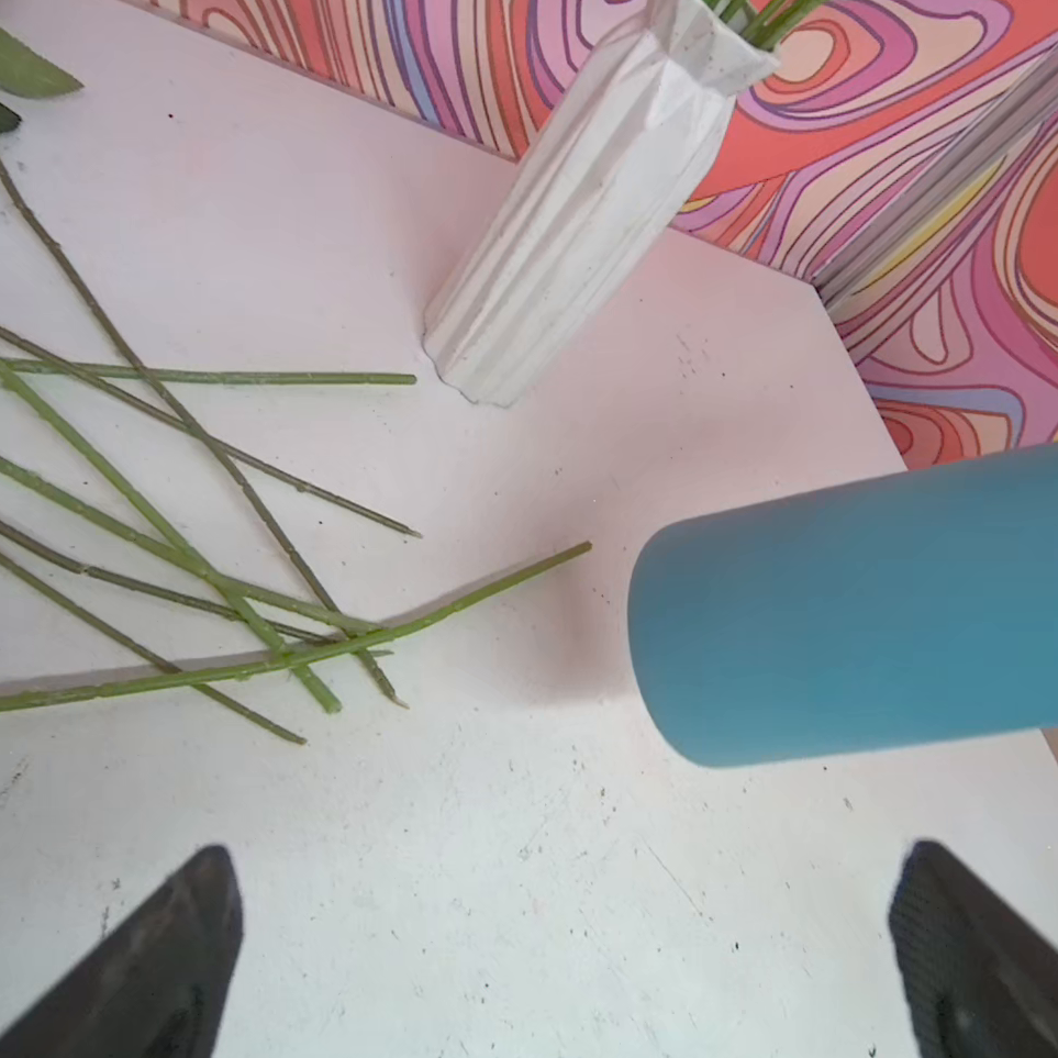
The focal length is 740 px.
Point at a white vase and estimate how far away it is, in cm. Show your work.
Position in the image: (615, 164)
Opposite edges: (459, 389), (714, 16)
Apparent size = √((714 - 459)² + (389 - 16)²) = 452 px
Real size ≈ 23.1 cm
Depth = focal length × real size / apparent size = 740 × 23.1 / 452 = 37.8 cm
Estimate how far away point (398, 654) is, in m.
0.348
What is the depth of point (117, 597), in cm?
29.2
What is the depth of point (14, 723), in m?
0.253
